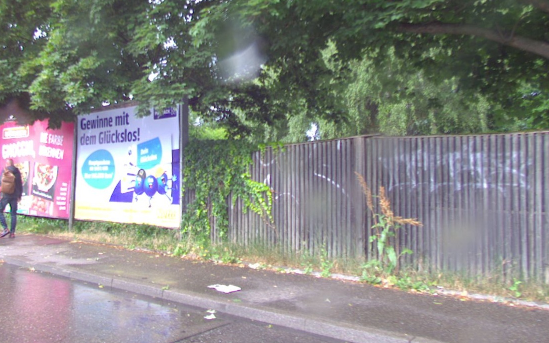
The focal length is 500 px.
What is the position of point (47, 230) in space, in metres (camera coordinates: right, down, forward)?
(-5.51, 1.41, 11.43)

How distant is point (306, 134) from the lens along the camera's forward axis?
30411mm

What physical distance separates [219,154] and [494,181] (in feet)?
14.3

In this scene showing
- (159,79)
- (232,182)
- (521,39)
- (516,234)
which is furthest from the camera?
(232,182)

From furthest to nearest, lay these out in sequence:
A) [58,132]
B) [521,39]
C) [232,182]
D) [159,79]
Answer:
[58,132] > [232,182] > [159,79] > [521,39]

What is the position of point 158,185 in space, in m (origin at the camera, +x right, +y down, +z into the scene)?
(-2.37, 0.28, 9.91)

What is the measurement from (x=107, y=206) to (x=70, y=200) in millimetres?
1376

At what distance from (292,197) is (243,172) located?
3.43 ft

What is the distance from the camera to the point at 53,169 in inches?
474

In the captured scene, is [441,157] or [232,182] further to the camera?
[232,182]

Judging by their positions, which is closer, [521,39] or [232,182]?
[521,39]

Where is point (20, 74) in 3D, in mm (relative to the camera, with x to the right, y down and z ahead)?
(-4899, -1844, 8997)

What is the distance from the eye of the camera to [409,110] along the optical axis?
2689cm

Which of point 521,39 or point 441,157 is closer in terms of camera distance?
point 441,157

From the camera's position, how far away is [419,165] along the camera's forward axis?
23.9 ft

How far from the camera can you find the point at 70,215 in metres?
11.4

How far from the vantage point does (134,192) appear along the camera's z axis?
33.7 feet

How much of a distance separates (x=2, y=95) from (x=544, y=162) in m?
8.80

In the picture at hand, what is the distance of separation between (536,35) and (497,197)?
98.0 inches

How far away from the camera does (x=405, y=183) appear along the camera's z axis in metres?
7.40

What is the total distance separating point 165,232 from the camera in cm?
977

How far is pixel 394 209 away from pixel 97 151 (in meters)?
6.87

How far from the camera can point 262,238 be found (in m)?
8.43
